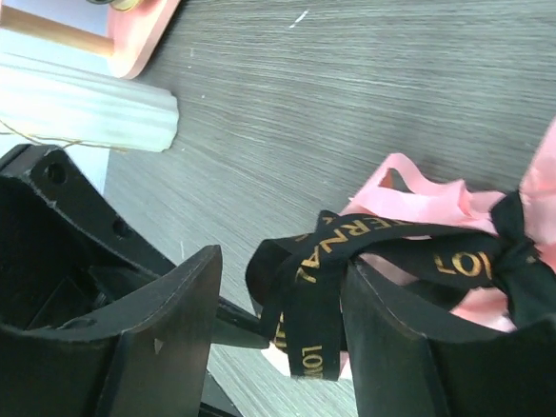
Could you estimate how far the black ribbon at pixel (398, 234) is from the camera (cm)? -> 14 centimetres, roughly.
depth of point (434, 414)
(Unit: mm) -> Depth: 61 millimetres.
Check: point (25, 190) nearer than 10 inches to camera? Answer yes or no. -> Yes
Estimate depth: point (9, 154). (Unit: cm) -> 14 centimetres.
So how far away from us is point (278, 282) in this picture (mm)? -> The camera is 147 millimetres from point (278, 282).
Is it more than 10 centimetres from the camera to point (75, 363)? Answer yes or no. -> No
